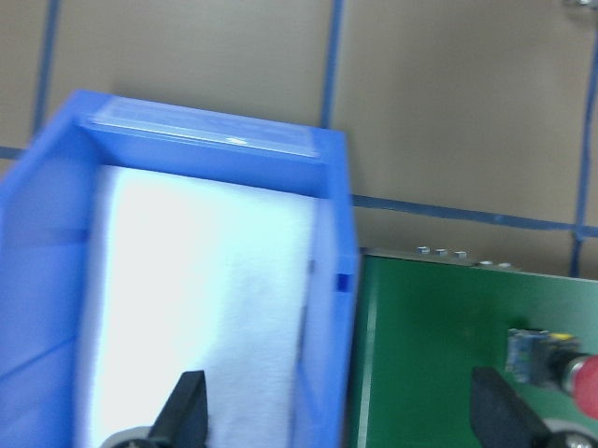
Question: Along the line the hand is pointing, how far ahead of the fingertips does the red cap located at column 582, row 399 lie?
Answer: Around 8.8 centimeters to go.

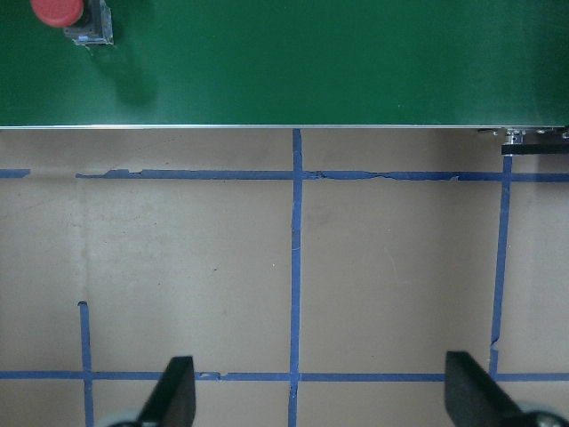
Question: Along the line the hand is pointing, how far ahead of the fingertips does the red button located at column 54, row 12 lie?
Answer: Around 18.2 centimeters to go.

